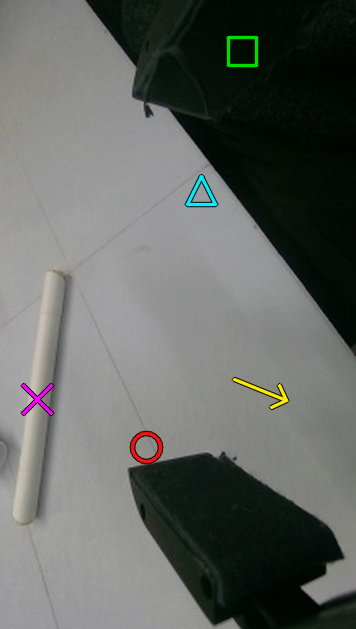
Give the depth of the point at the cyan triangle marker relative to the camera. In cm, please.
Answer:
20 cm.
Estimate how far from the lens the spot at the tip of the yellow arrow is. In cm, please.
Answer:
16 cm.
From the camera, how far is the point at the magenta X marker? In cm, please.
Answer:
21 cm.
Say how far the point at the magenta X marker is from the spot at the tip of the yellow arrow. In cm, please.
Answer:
14 cm.
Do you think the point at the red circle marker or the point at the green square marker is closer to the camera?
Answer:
The point at the green square marker.
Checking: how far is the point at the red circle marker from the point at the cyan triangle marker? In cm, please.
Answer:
14 cm.
